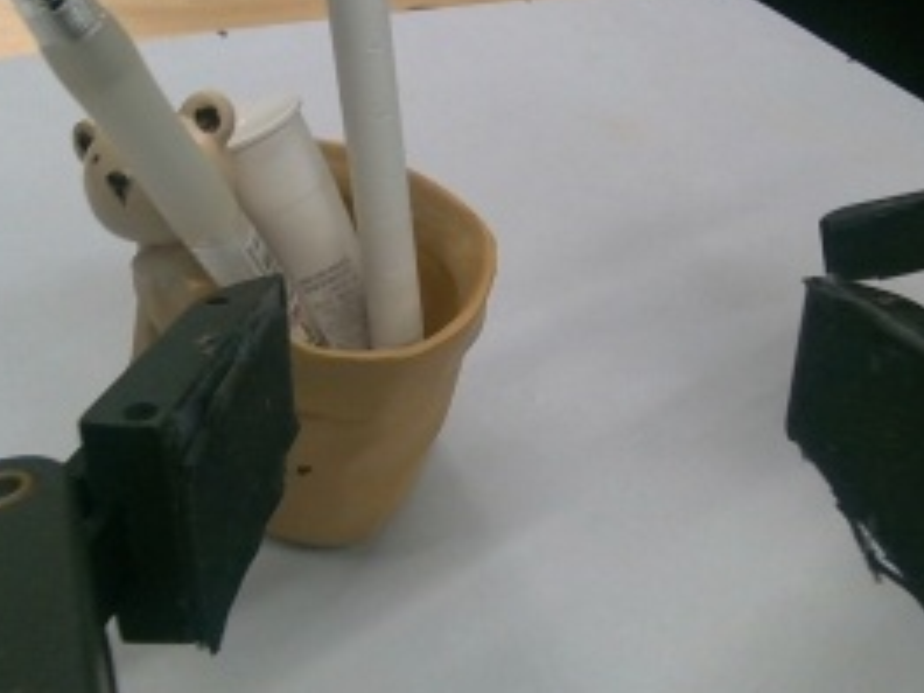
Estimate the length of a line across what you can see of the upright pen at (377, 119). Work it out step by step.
True size ≈ 1.2 cm
Edge pixels: (345, 122), (400, 117)
Size in the image = √((400 - 345)² + (122 - 117)²) = 55 px
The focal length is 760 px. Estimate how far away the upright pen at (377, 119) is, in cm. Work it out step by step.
Distance = focal length × true size / size in the image = 760 × 1.2 / 55 = 16.6 cm
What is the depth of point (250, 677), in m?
0.172
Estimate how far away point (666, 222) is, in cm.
33.6
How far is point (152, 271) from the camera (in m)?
0.150
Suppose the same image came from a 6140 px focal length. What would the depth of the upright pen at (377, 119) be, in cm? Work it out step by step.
Distance = focal length × true size / size in the image = 6140 × 1.2 / 55 = 134.0 cm
